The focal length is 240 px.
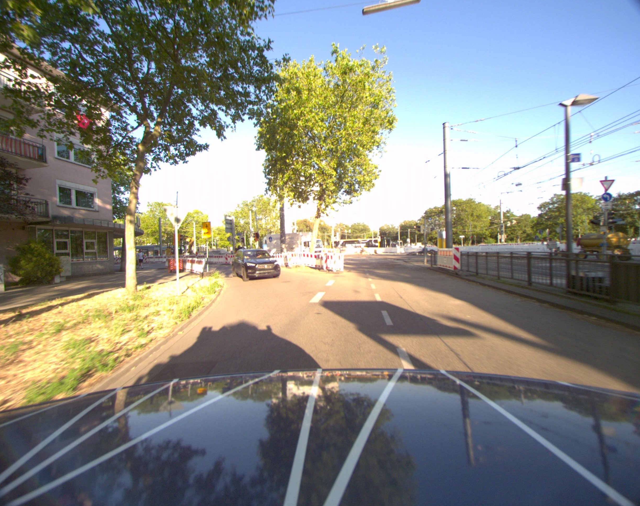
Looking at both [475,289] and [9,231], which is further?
[9,231]

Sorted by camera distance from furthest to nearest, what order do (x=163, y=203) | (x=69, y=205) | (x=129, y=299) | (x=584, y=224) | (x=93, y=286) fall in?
1. (x=163, y=203)
2. (x=584, y=224)
3. (x=69, y=205)
4. (x=93, y=286)
5. (x=129, y=299)

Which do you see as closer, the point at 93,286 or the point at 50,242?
the point at 93,286

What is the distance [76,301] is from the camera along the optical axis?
783cm

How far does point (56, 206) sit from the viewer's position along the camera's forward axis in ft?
44.9

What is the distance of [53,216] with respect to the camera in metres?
13.5

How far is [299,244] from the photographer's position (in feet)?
93.0

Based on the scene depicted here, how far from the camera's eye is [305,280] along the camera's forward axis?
1222cm

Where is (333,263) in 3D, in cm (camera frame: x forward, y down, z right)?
(1357, 60, 77)

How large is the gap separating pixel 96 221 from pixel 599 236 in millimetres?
33745

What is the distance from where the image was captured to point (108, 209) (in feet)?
54.1

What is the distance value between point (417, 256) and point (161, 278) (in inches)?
1038

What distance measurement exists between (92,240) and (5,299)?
27.1 feet

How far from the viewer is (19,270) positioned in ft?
35.6

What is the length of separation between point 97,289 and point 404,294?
13.2m

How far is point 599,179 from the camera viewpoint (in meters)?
14.9

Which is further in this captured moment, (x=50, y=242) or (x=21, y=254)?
(x=50, y=242)

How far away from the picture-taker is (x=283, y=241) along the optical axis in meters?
27.7

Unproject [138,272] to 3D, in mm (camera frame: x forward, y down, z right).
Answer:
(19223, 1580, -14513)

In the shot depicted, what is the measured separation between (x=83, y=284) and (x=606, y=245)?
31493 millimetres

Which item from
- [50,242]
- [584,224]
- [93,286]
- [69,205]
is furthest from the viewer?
[584,224]

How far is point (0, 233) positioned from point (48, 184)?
11.2ft

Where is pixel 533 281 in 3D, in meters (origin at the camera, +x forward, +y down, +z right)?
(7.99, 0.97, 7.16)
